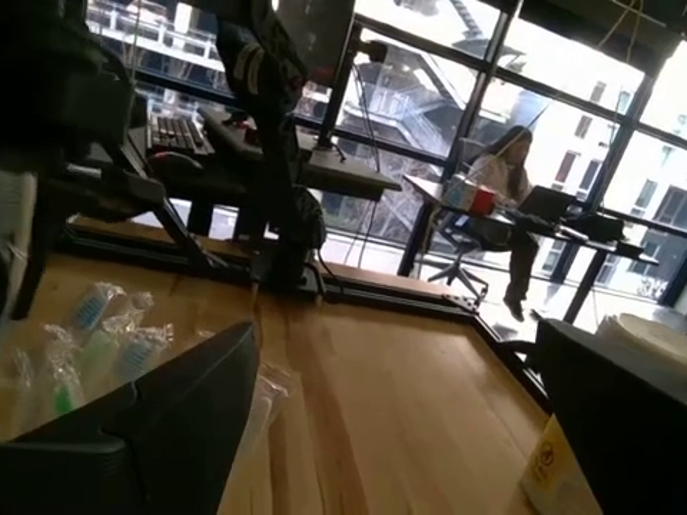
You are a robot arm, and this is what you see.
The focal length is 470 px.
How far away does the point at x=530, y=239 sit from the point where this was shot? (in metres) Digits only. 3.15
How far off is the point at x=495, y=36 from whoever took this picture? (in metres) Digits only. 3.49
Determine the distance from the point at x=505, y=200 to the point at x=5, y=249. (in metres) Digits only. 2.91
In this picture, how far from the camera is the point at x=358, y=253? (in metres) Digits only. 3.40
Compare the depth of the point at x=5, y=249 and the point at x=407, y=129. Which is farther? point at x=407, y=129
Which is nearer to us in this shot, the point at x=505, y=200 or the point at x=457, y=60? point at x=505, y=200
